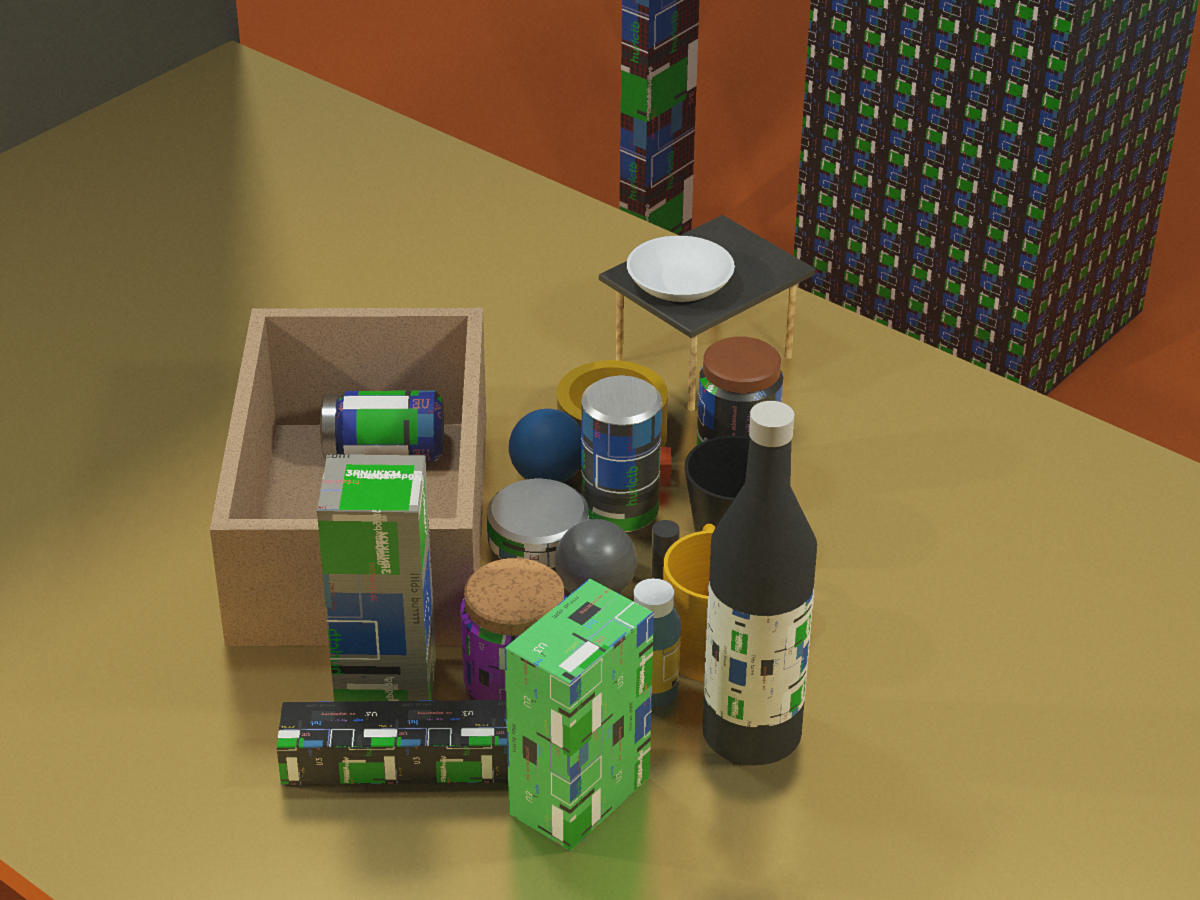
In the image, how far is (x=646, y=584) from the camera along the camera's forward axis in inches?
68.09

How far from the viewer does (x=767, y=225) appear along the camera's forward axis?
3.757 meters

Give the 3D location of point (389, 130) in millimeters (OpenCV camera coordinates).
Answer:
(-227, -344, 2468)

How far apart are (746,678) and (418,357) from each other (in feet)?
1.623

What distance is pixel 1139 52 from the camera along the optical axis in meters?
3.142

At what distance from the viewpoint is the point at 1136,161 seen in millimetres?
3292

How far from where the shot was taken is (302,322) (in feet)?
6.492

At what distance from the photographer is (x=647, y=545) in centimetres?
192.1

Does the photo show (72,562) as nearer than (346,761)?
No

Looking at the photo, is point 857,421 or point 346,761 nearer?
point 346,761

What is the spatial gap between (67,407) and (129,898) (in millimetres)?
597

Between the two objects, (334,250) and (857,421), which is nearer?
(857,421)

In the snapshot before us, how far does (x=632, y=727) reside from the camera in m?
1.651

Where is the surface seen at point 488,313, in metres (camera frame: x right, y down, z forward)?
(-0.107, -0.131, 2.193)

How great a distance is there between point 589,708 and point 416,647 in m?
0.184

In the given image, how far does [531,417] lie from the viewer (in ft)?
6.415

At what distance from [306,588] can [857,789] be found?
45.2cm

